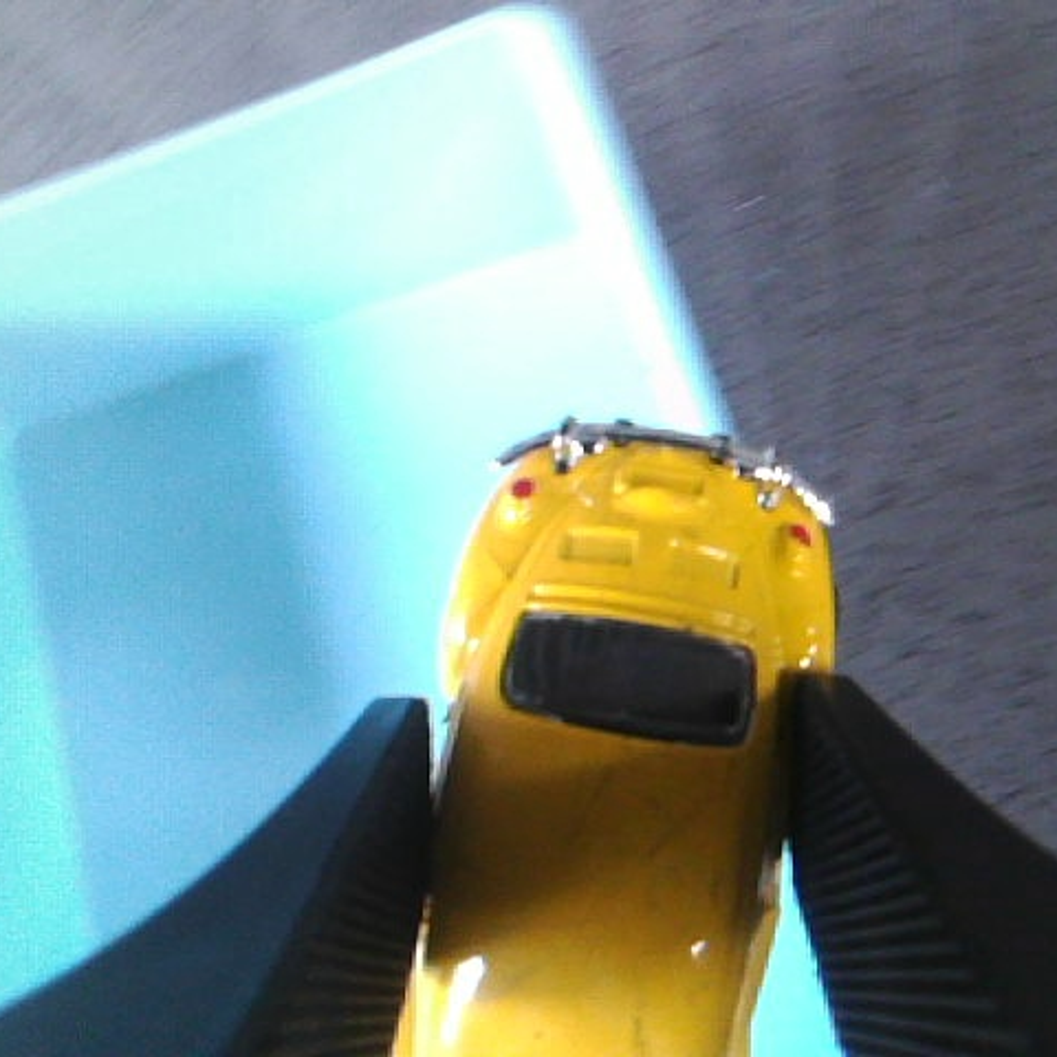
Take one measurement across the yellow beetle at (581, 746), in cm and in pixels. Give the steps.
Actual span ≈ 3.5 cm
Opposite edges: (451, 731), (783, 770)
Apparent span = √((783 − 451)² + (770 − 731)²) = 334 px
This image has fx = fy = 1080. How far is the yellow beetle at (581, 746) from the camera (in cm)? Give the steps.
Depth = focal length × actual span / apparent span = 1080 × 3.5 / 334 = 11.3 cm
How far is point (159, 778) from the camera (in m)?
0.34
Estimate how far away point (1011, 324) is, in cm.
32.1
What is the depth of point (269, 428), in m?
0.35
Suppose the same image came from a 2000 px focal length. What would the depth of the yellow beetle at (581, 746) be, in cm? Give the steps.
Depth = focal length × actual span / apparent span = 2000 × 3.5 / 334 = 21.0 cm
